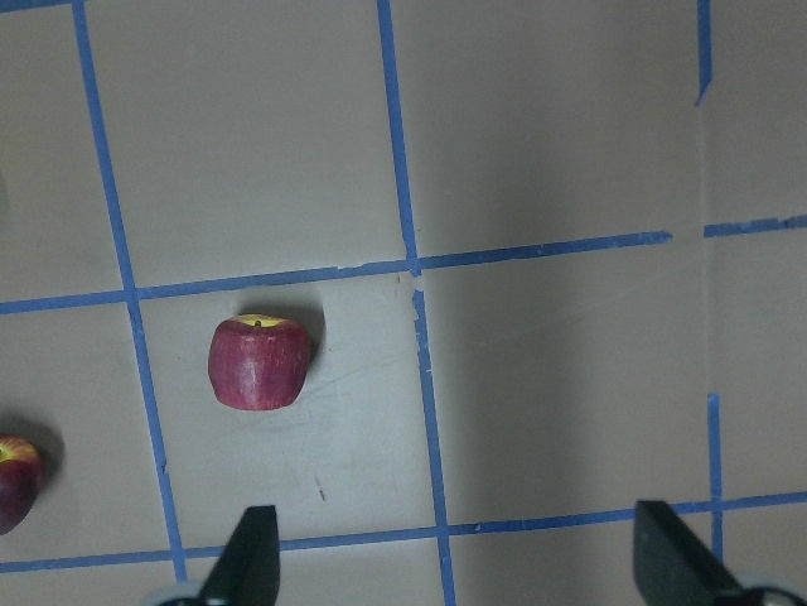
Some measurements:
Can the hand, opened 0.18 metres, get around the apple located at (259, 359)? Yes
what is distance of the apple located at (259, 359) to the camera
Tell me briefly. Approximately 0.45 metres.
